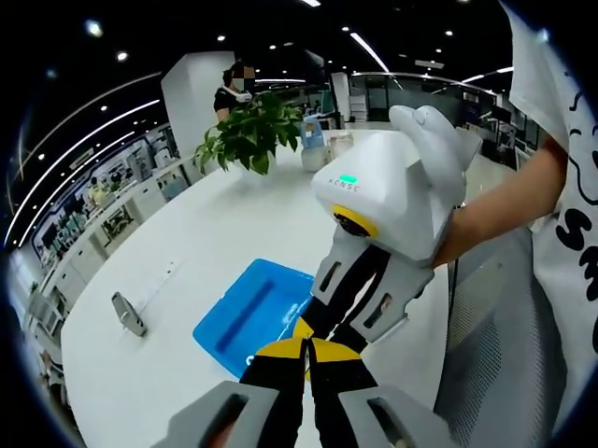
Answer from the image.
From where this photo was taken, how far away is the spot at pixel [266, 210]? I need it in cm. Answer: 54.7 centimetres
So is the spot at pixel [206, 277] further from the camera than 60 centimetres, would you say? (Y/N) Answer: N
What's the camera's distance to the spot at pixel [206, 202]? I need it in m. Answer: 0.699 metres
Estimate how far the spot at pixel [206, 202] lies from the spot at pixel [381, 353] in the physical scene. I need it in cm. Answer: 76.0 centimetres
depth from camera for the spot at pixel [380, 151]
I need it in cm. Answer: 8.2 centimetres
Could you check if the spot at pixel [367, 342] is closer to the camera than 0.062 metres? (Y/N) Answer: N
